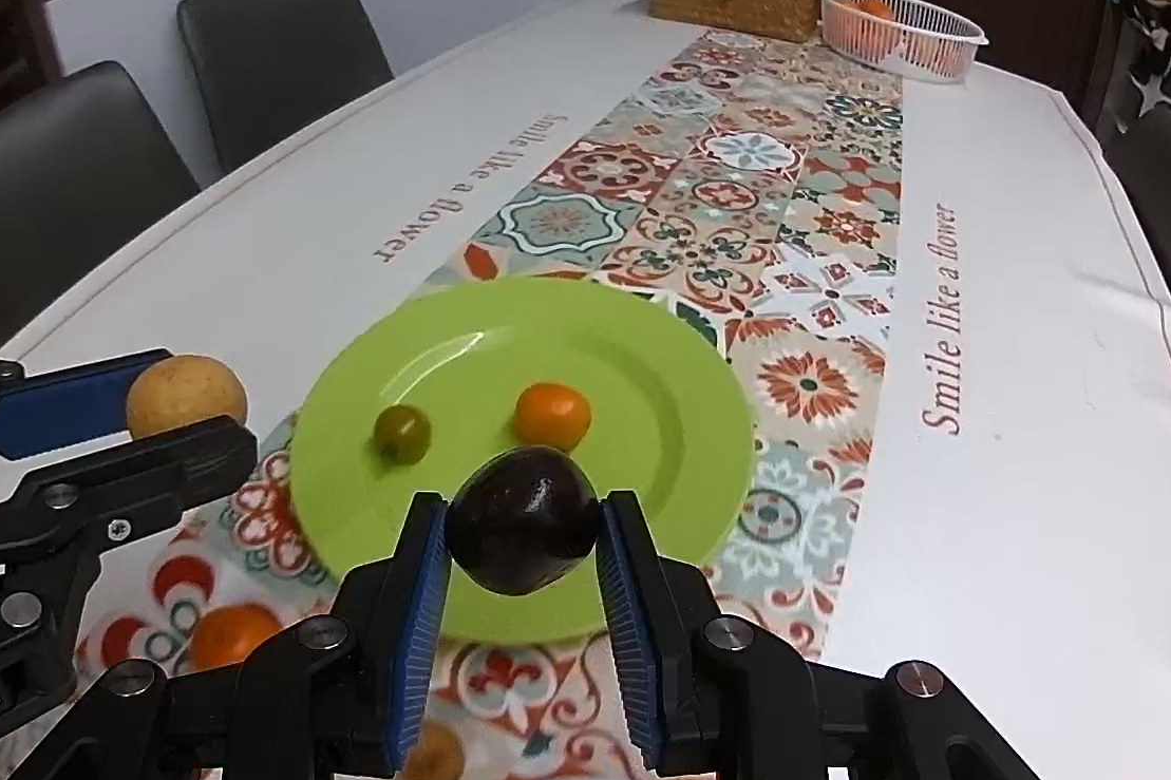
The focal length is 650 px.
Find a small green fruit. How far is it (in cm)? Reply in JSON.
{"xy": [401, 430], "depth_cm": 29.9}
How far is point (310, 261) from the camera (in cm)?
46.1
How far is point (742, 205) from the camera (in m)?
0.481
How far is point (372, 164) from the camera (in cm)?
57.8
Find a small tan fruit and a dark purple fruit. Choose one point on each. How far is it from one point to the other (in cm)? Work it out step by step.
Small tan fruit: at (433, 757), depth ~ 18.8 cm
Dark purple fruit: at (523, 522), depth ~ 10.7 cm
Difference across the image ~ 11.7 cm
Depth difference = 18.8 - 10.7 = 8.1 cm
Distance = sqrt(difference across the image**2 + depth difference**2) = sqrt(11.7**2 + 8.1**2) = 14.2 cm
